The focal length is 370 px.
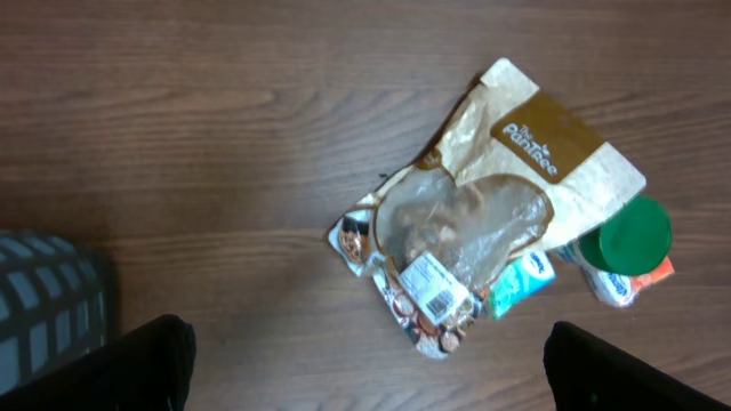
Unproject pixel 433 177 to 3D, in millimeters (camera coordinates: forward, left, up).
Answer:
(314, -56, 25)

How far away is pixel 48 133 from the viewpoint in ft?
0.977

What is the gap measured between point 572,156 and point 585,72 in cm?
13.7

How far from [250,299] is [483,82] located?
11.12 inches

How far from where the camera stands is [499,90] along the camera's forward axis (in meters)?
0.321

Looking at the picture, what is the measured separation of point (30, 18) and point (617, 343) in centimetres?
61.3

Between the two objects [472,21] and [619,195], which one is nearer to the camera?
[619,195]

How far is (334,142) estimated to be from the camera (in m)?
0.333

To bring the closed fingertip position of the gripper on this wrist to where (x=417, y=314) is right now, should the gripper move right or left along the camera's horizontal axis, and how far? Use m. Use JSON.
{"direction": "right", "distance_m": 0.042}

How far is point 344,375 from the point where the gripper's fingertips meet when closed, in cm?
27.4

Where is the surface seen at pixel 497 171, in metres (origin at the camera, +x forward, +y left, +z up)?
(0.297, -0.104, 0.028)

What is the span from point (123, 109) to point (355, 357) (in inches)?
11.60

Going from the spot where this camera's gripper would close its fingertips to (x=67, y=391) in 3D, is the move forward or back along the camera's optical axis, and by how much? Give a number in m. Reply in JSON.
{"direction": "back", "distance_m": 0.036}

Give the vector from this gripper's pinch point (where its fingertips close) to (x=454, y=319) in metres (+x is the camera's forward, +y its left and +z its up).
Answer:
(0.197, -0.069, -0.055)

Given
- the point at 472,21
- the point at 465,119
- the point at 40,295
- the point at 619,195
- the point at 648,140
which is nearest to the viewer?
the point at 40,295

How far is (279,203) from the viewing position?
0.327m

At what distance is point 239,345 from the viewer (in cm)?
32.5

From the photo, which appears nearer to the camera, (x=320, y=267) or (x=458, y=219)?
(x=458, y=219)

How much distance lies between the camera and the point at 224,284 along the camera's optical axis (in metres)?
0.322

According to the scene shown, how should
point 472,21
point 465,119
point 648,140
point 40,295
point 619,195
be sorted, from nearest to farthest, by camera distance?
point 40,295
point 619,195
point 465,119
point 472,21
point 648,140

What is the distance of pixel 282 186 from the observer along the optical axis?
32.7 centimetres

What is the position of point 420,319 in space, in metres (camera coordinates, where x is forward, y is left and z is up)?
(0.299, -0.043, -0.091)

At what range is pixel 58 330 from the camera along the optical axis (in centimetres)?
21.0

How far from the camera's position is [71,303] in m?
0.224

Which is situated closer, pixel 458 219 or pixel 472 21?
pixel 458 219

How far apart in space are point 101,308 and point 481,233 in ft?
0.943

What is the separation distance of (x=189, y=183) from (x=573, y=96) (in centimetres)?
37.4
